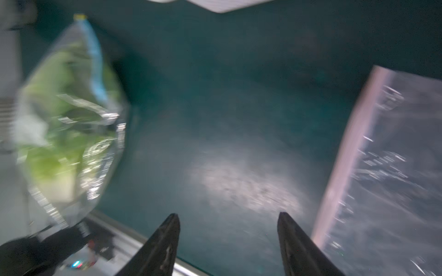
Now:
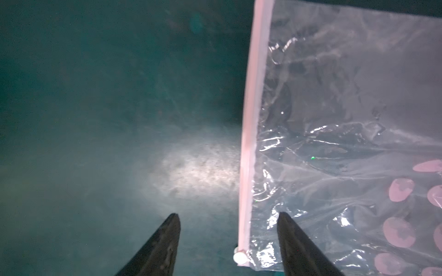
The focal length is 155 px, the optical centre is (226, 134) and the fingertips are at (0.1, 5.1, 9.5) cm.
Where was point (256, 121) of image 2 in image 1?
[355, 153]
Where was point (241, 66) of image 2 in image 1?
[348, 109]
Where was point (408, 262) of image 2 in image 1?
out of view
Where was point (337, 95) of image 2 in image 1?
out of view
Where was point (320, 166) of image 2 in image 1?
[408, 205]
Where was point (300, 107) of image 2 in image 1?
[402, 151]
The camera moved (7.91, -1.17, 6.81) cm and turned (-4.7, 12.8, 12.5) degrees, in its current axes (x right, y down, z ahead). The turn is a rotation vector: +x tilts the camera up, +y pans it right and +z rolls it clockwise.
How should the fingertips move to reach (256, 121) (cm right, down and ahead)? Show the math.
Same point in image 1: (355, 153)
Lens distortion: small
Corrected for the turn = (355, 153) rotated by (4.7, -12.8, -12.5) degrees = (305, 118)
Disparity in x = 305 - 256 = 49 px
Pixels from centre = 305 - 226 = 79 px
Depth = (focal length * move right - pixels from centre * move ahead) / disparity = (155 * 7.91 - 79 * 6.81) / 49 = (1226.05 - 537.99) / 49 = 688.06 / 49 = 14.0 cm
Right of the camera = (x - centre x) * depth / focal length = (256 - 226) * 14.0 / 155 = 2.7 cm
Down from the camera = (y - centre y) * depth / focal length = (121 - 134) * 14.0 / 155 = -1.2 cm
From the fingertips = (right, down, depth) - fingertips = (2.7, -1.2, 14.0) - (0.1, 5.1, 9.5) = (2.6, -6.3, 4.5) cm
Between the fingers? no
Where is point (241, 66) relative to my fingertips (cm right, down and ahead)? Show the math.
Same point in image 1: (348, 109)
Lens distortion: small
Corrected for the turn = (348, 109) rotated by (4.7, -12.8, -12.5) degrees = (293, 80)
Disparity in x = 293 - 241 = 52 px
Pixels from centre = 293 - 226 = 67 px
Depth = (focal length * move right - pixels from centre * move ahead) / disparity = (155 * 7.91 - 67 * 6.81) / 52 = (1226.05 - 456.27) / 52 = 769.78 / 52 = 14.8 cm
Right of the camera ≈ 1.4 cm
Down from the camera ≈ -6.1 cm
From the fingertips = (right, down, depth) - fingertips = (1.4, -6.1, 14.8) - (0.1, 5.1, 9.5) = (1.3, -11.2, 5.3) cm
Between the fingers? no
